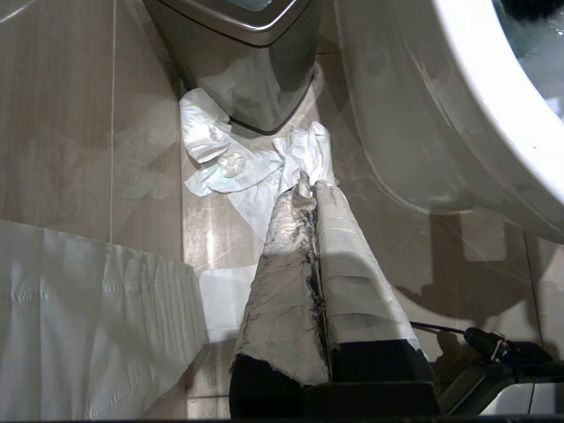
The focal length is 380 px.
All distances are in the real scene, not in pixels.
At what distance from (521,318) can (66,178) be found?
0.69 meters

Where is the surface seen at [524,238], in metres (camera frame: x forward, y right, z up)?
(0.667, 0.423, -0.048)

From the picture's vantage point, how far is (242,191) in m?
0.67

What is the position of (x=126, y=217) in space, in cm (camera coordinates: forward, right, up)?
(41.1, -16.9, -0.6)

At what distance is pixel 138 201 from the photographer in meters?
0.44

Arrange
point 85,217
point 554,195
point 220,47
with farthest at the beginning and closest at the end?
point 220,47
point 85,217
point 554,195

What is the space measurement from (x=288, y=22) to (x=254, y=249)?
34.7 cm

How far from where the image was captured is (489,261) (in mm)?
657

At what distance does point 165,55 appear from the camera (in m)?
0.61

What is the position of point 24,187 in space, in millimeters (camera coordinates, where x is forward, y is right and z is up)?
(249, -171, 16)

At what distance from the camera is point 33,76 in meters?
0.26

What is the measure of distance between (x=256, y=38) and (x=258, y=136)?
276 millimetres

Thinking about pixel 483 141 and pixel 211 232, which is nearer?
pixel 483 141

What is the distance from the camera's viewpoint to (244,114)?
0.65 m

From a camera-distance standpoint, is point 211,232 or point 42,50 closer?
point 42,50

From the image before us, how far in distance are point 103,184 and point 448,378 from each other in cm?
58.3

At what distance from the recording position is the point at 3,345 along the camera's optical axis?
21.8 centimetres

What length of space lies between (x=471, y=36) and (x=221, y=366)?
534 millimetres

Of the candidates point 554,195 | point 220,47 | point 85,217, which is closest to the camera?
point 554,195

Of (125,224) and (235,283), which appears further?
(235,283)

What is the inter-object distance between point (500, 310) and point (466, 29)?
54.2cm

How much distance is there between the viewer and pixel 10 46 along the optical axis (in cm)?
24.2

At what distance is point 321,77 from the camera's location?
0.74m
